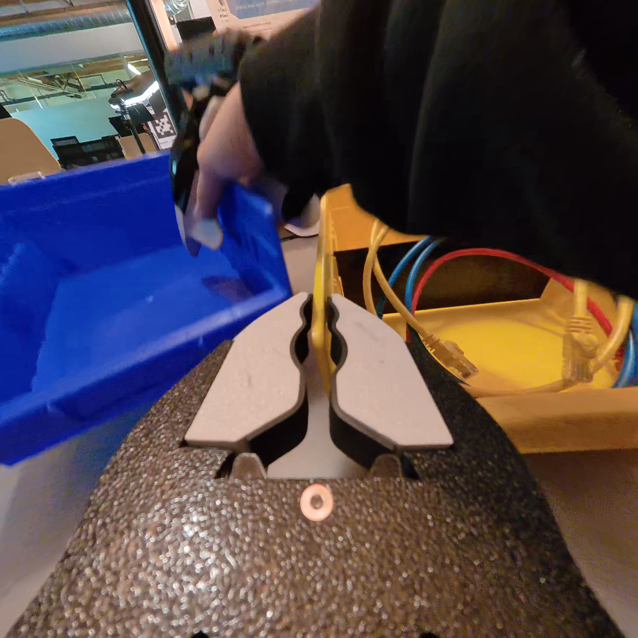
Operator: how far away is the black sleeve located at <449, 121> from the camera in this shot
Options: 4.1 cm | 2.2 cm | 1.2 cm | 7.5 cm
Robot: 7.5 cm
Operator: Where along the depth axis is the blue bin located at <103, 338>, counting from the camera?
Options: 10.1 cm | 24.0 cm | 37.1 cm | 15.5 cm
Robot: 24.0 cm
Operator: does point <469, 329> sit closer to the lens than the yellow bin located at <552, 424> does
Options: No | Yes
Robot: No
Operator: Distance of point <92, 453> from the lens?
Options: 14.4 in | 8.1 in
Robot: 8.1 in
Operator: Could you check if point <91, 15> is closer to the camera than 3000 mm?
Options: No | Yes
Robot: No
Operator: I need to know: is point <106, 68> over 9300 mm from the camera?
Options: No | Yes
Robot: No
